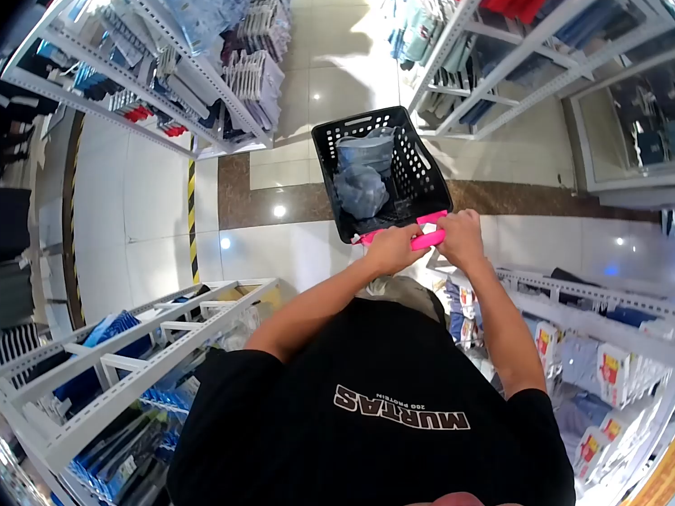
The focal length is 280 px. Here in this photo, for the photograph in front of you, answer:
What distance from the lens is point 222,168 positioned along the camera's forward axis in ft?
5.257

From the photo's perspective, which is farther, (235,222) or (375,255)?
(235,222)

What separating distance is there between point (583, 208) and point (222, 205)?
273.7 centimetres

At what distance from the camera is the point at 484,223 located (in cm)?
160.3

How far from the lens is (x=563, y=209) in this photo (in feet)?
5.200

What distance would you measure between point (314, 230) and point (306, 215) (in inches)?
5.27

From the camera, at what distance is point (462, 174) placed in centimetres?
155.5

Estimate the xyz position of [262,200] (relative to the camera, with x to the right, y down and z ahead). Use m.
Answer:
(-0.451, -0.312, 1.588)

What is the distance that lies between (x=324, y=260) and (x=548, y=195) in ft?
5.503

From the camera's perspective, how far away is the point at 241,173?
158.1 centimetres

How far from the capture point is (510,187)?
1.517 m

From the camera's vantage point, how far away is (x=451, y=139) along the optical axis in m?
1.493

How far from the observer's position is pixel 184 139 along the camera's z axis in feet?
5.353

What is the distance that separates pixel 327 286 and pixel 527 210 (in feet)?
5.839

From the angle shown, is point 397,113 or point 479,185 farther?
point 479,185

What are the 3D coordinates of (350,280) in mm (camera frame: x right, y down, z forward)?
(21, 45, 452)

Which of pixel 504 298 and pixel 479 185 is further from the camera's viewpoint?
pixel 479 185

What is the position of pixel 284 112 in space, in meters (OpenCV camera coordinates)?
(-0.330, -0.829, 1.467)

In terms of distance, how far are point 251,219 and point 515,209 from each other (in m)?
1.705

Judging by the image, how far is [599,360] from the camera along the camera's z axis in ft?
0.915

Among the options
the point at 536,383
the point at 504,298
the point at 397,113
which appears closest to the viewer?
the point at 536,383

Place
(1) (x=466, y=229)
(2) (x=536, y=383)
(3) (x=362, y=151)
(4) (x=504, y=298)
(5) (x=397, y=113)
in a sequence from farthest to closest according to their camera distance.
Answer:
(3) (x=362, y=151)
(5) (x=397, y=113)
(1) (x=466, y=229)
(4) (x=504, y=298)
(2) (x=536, y=383)

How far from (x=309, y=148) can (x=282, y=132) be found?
193mm
